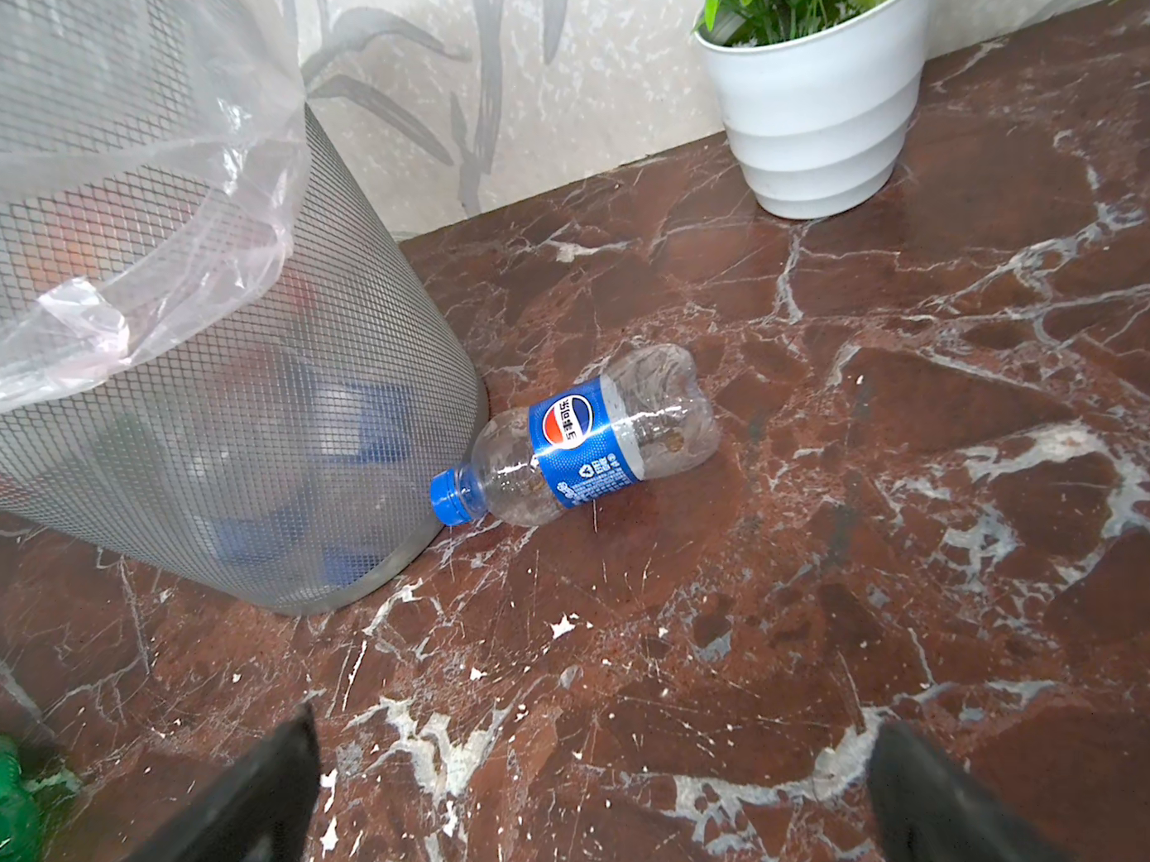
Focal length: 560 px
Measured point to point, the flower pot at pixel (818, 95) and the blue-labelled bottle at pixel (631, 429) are 19.8 cm apart.
